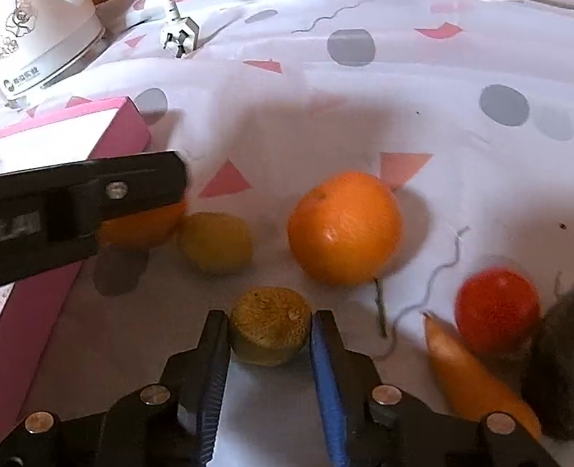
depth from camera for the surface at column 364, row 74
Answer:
The depth is 0.216 m.
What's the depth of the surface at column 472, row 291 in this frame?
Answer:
I'd estimate 0.111 m.
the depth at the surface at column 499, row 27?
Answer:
Close to 0.224 m.
